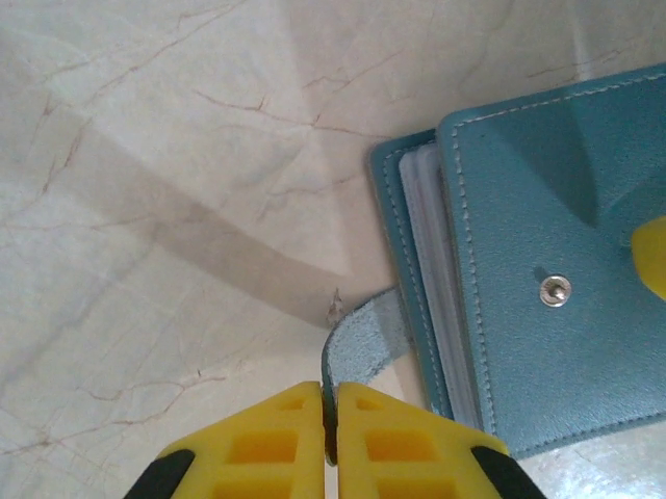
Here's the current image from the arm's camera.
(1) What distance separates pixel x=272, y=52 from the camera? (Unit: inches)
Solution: Roughly 4.0 inches.
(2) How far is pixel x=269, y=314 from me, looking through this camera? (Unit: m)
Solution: I'd estimate 0.117 metres.
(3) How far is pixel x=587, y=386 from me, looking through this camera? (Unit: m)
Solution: Estimated at 0.119 metres.
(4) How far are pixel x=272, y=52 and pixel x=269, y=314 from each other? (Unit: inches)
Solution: Somewhere around 2.8 inches.
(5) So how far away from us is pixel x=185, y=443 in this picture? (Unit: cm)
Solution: About 6.5 centimetres from the camera.
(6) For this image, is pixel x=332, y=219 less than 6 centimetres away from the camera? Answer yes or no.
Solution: No
